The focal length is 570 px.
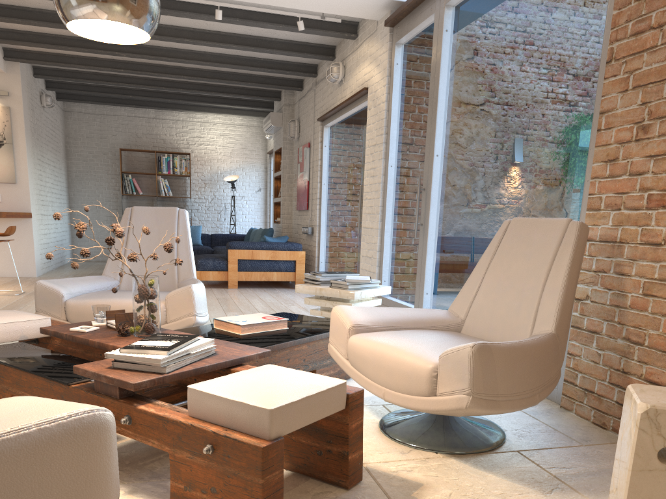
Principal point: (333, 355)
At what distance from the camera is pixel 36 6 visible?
597cm

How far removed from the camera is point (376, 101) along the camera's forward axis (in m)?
5.62

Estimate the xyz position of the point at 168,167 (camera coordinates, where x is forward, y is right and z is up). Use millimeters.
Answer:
(11227, -3265, 3709)

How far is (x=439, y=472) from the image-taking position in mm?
2196

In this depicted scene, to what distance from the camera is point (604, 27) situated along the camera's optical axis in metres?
2.81

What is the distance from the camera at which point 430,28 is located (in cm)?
466

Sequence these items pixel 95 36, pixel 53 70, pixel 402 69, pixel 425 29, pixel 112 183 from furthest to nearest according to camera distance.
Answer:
pixel 112 183 → pixel 53 70 → pixel 402 69 → pixel 425 29 → pixel 95 36

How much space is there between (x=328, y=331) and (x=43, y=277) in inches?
268

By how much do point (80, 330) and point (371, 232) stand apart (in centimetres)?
376

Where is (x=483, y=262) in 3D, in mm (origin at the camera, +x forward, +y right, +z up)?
(2884, 766, 470)

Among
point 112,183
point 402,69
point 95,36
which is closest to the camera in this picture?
point 95,36

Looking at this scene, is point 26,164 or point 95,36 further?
point 26,164

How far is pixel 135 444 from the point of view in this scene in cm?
235

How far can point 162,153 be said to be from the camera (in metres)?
11.4

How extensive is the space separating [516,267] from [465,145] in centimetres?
183

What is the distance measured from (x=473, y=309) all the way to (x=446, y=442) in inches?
30.0

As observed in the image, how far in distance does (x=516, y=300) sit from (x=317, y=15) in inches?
187

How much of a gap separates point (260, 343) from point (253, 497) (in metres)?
1.22

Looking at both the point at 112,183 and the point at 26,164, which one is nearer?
the point at 26,164

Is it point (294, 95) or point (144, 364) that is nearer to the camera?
point (144, 364)

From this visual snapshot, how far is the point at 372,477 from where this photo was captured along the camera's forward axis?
214cm

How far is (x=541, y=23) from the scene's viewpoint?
3281 millimetres

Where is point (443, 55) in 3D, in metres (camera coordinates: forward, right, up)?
(4.36, 0.85, 2.31)
